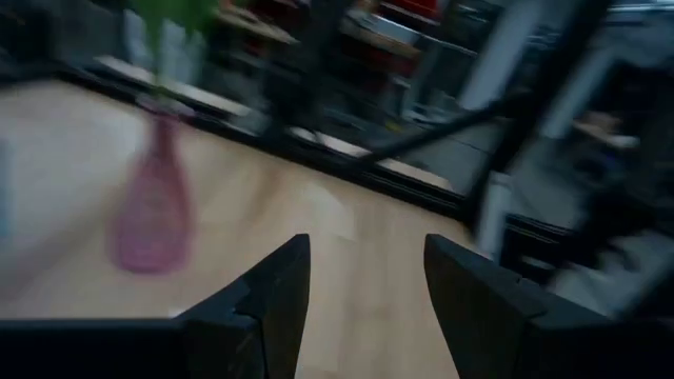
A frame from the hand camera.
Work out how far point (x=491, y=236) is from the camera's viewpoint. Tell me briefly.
The depth of point (x=491, y=236) is 20.9 inches.

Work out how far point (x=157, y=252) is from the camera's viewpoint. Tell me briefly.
The depth of point (x=157, y=252) is 11.7 inches.

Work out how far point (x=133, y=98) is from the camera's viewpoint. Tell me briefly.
The depth of point (x=133, y=98) is 22.6 inches.

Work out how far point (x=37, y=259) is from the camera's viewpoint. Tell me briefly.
The depth of point (x=37, y=259) is 10.9 inches.

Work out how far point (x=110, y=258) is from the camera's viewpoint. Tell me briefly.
The depth of point (x=110, y=258) is 11.9 inches.

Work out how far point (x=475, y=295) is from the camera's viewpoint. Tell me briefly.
The depth of point (x=475, y=295) is 2.9 inches.

